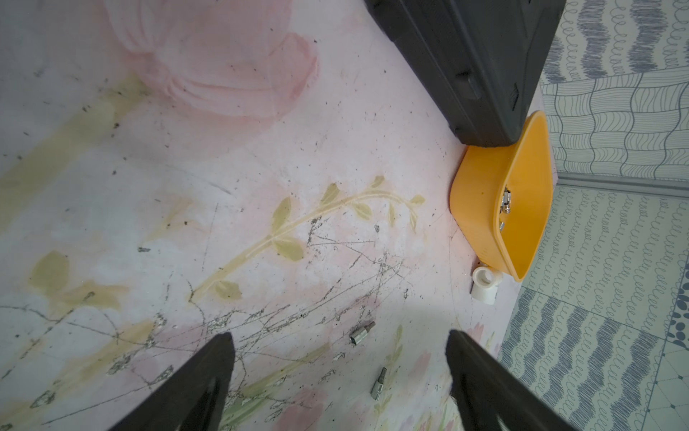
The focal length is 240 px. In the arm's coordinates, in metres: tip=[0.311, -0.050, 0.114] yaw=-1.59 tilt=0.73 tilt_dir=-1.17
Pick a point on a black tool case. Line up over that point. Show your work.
Black tool case: pixel (474, 47)
Going straight down, the gripper lands at: (252, 265)
Offset right in the picture ≈ 0.153 m
Offset up in the picture ≈ 0.145 m
Picture right, in the arm's axes = (cos(yaw), sin(yaw)) = (cos(-1.59), sin(-1.59)) = (-0.019, -1.000)
Picture up, in the arm's axes = (-sin(yaw), cos(yaw)) = (1.000, -0.019)
Move = offset right × picture right + offset up × picture up = 0.153 × (-0.019, -1.000) + 0.145 × (1.000, -0.019) = (0.142, -0.156) m
Target = tip + move = (0.311, -0.050) + (0.142, -0.156) = (0.453, -0.206) m
Distance to move = √(0.142² + (-0.156)²) = 0.211 m
Already lined up (within 0.02 m)? 0.211 ≥ 0.02, so no
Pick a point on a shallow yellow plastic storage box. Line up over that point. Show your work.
Shallow yellow plastic storage box: pixel (482, 181)
Going straight down, the gripper lands at: (252, 265)
Offset right in the picture ≈ 0.255 m
Offset up in the picture ≈ 0.042 m
Picture right, in the arm's axes = (cos(yaw), sin(yaw)) = (cos(-1.59), sin(-1.59)) = (-0.019, -1.000)
Picture up, in the arm's axes = (-sin(yaw), cos(yaw)) = (1.000, -0.019)
Move = offset right × picture right + offset up × picture up = 0.255 × (-0.019, -1.000) + 0.042 × (1.000, -0.019) = (0.037, -0.256) m
Target = tip + move = (0.311, -0.050) + (0.037, -0.256) = (0.348, -0.306) m
Distance to move = √(0.037² + (-0.256)²) = 0.259 m
Already lined up (within 0.02 m)? 0.259 ≥ 0.02, so no
